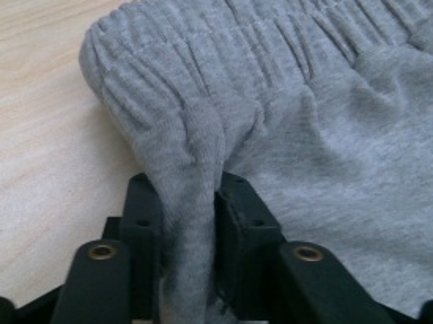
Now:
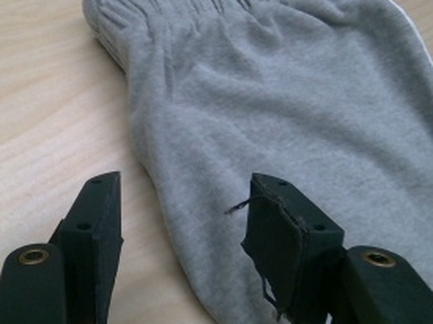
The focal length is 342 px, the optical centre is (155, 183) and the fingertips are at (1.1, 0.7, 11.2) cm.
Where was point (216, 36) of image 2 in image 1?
[295, 125]
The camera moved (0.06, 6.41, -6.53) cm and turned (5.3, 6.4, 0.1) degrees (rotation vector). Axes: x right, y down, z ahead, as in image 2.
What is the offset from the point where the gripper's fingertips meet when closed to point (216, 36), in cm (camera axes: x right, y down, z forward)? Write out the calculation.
Same point in image 1: (295, 125)
Lens distortion: small
Without the rotation = (295, 125) rotated by (-5.3, -6.4, -0.1) degrees = (251, 159)
Shift in y = 159 - 36 = 123 px
Pixels from centre = 159 - 183 = -24 px
Depth = (focal length · move down - pixels from centre · move ahead) / shift = (342 · 6.41 - (-24) · (-6.53)) / 123 = (2192.22 - 156.72) / 123 = 2035.5 / 123 = 16.5 cm
Right of the camera = (x - centre x) · depth / focal length = (216 - 155) · 16.5 / 342 = 2.9 cm
Down from the camera = (y - centre y) · depth / focal length = (36 - 183) · 16.5 / 342 = -7.1 cm
From the fingertips = (right, down, depth) - fingertips = (2.9, -7.1, 16.5) - (1.1, 0.7, 11.2) = (1.8, -7.8, 5.3) cm
Would closing now pinch that exact spot? no
